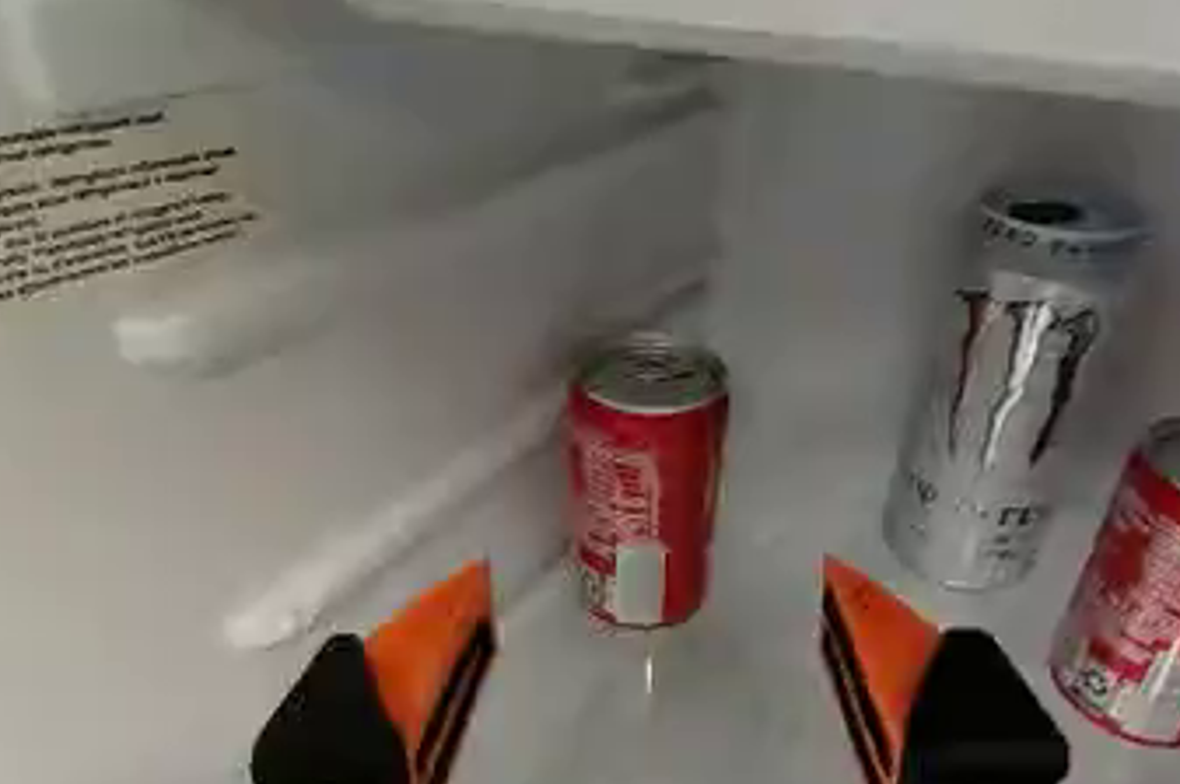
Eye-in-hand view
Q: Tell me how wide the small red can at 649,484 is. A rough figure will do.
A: 5 cm
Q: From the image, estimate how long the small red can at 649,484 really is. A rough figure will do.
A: 11 cm
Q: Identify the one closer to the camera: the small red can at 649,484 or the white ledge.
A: the white ledge
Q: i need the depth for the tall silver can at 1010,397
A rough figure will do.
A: 29 cm
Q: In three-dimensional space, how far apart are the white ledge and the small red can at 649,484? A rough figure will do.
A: 20 cm
